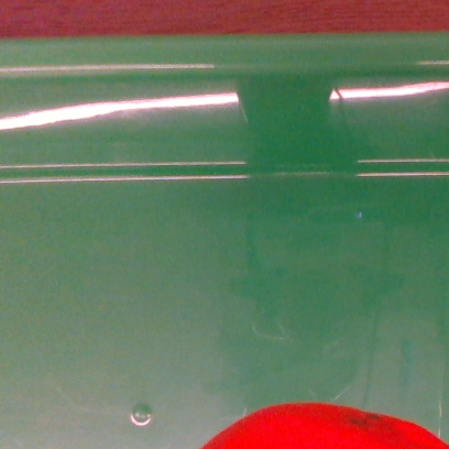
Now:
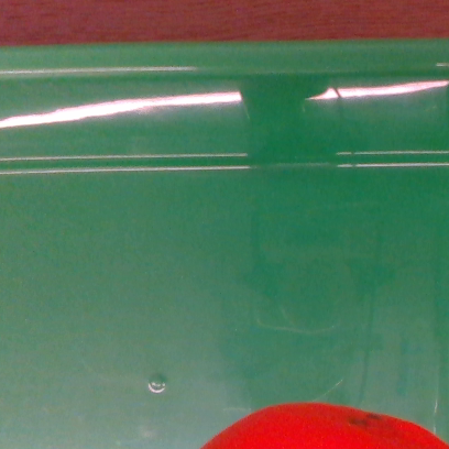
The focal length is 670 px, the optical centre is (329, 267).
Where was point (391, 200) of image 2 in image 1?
[400, 212]
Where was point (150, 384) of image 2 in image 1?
[133, 415]
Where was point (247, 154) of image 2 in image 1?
[243, 162]
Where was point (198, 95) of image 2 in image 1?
[185, 97]
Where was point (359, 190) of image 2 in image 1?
[365, 201]
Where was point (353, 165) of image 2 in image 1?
[359, 174]
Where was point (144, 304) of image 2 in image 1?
[129, 325]
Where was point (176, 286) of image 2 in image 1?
[164, 306]
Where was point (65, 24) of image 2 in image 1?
[41, 18]
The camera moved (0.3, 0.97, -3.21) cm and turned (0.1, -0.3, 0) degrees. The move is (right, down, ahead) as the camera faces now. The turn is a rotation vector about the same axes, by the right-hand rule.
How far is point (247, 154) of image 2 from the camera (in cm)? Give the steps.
In image 1: (243, 162)
Lens distortion: small
Corrected for the turn = (243, 162) rotated by (-0.1, 0.3, 0) degrees = (247, 163)
Disparity in y = 163 - 154 = 9 px, too small to triangulate
Depth ~ 35.8 cm
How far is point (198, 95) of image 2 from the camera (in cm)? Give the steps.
In image 1: (185, 97)
Lens distortion: small
Corrected for the turn = (185, 97) rotated by (-0.1, 0.3, 0) degrees = (189, 98)
Disparity in x = 189 - 198 = -9 px, too small to triangulate
Depth ~ 25.5 cm
